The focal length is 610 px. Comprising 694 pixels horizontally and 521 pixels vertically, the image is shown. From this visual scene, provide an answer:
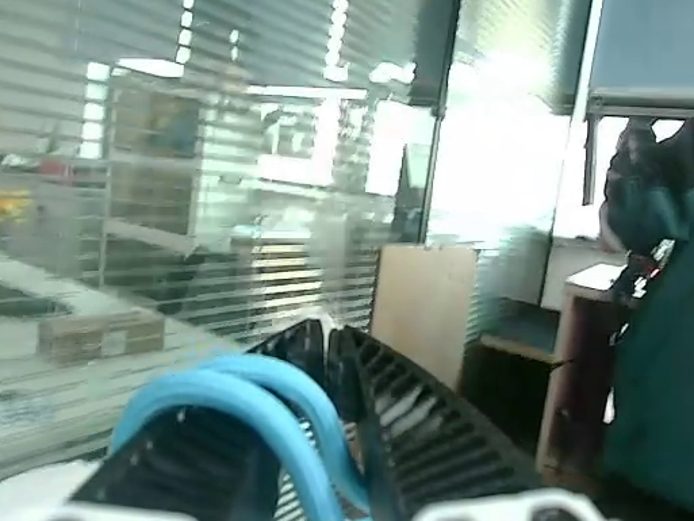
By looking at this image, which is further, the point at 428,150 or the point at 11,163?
the point at 428,150

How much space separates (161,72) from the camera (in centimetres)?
71.3

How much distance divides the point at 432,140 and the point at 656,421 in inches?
24.76

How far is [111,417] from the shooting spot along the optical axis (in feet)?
2.523

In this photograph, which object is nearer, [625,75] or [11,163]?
[11,163]

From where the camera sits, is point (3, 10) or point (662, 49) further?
point (662, 49)

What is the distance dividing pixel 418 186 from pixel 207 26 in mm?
550

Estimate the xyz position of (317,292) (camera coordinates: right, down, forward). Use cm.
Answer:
(-5.0, 5.4, 101.6)

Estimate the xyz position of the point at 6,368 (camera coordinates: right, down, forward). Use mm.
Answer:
(-367, 116, 669)

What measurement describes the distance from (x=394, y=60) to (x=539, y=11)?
23.36 inches

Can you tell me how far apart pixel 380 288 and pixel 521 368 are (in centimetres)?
81.5

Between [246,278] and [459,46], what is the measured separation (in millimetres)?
649

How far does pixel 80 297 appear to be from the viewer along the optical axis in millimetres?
710

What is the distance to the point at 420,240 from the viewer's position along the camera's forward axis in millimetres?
1221

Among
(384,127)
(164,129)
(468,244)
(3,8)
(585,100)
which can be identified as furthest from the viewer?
(585,100)

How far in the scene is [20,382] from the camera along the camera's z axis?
687mm

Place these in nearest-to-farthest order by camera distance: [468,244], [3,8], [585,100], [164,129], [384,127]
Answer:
[3,8], [164,129], [384,127], [468,244], [585,100]

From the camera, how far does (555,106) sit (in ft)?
5.369

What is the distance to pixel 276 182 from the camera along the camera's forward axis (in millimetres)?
896

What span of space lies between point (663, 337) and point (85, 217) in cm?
75.8

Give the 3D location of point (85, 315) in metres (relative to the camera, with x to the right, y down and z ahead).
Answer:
(-0.305, 0.065, 0.723)

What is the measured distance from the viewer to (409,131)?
3.666 feet

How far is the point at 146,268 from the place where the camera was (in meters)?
0.767
